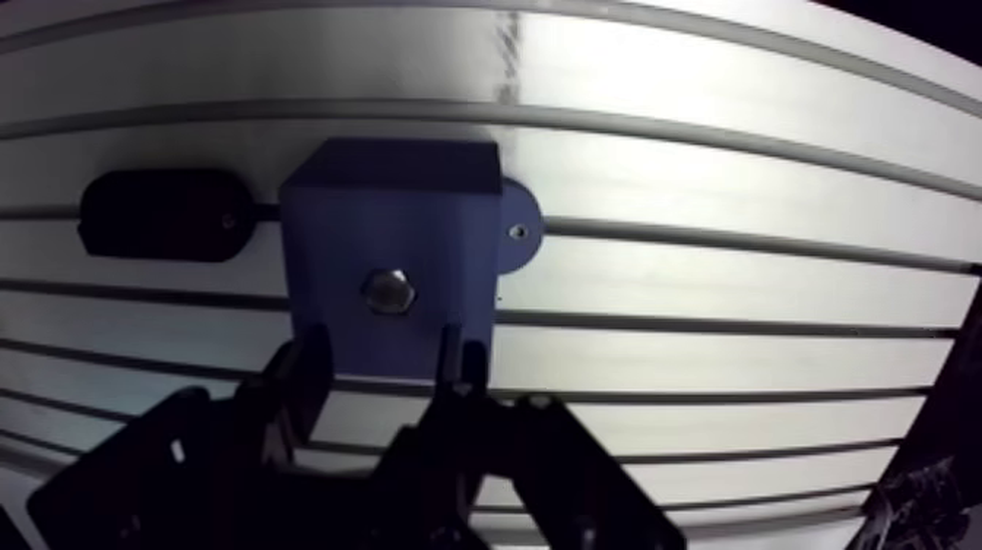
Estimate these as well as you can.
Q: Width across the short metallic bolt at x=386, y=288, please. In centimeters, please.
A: approx. 1.8 cm
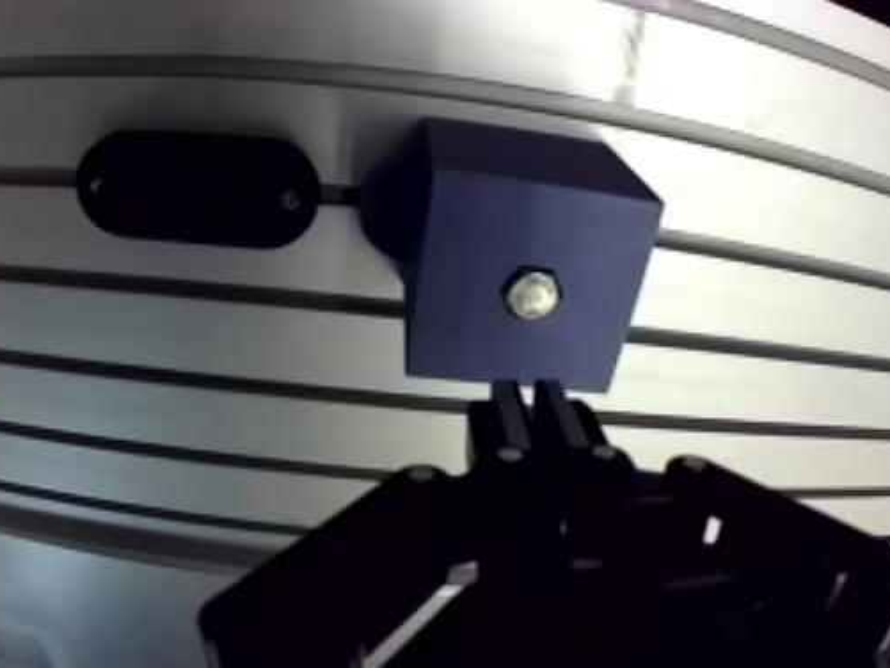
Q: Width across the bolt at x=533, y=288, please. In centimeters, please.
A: approx. 1.8 cm
